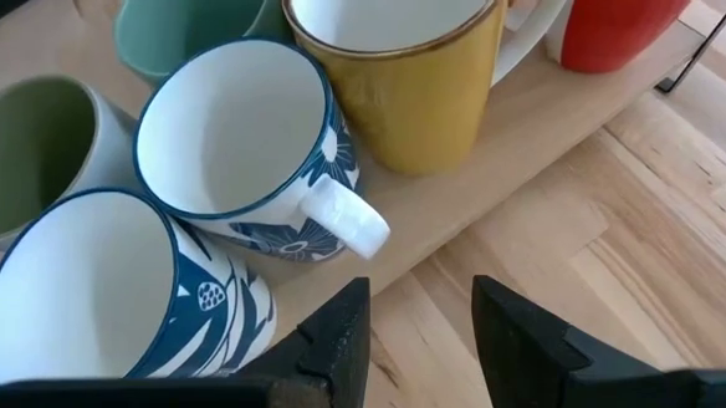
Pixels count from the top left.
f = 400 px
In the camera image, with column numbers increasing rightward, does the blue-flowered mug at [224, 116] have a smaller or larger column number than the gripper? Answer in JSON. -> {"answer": "smaller"}
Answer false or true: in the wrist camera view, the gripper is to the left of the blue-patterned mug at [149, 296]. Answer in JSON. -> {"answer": "false"}
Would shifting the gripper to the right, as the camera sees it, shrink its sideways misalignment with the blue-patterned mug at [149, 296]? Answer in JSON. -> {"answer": "no"}
